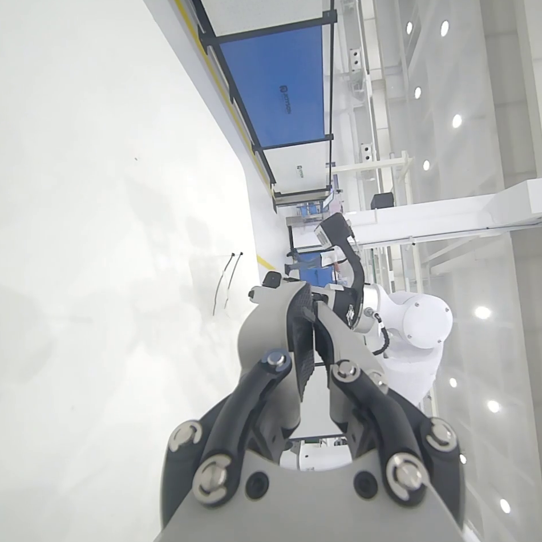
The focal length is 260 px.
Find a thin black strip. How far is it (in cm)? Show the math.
Location: (327, 18)
Edge pixels: (212, 44), (335, 13)
Apparent size = √((335 - 212)² + (44 - 13)²) = 127 px
Real size ≈ 80.2 cm
Depth = focal length · real size / apparent size = 260 · 80.2 / 127 = 164.2 cm
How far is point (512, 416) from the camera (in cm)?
305.3
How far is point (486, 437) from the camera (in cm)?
349.7
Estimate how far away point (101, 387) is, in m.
0.20
